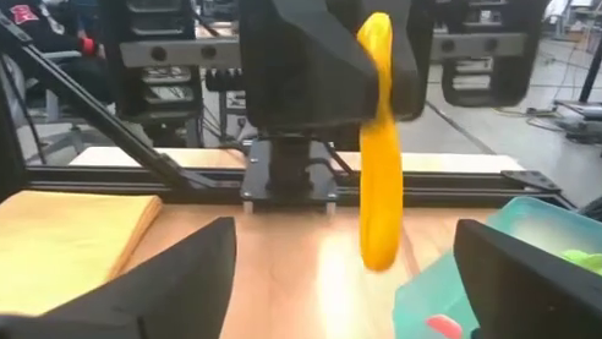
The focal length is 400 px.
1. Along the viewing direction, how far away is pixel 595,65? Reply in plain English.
Somewhere near 342.5 cm.
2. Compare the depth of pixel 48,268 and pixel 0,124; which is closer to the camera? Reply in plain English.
It looks like pixel 48,268 is nearer.
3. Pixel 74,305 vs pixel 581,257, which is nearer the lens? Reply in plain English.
Closer: pixel 74,305
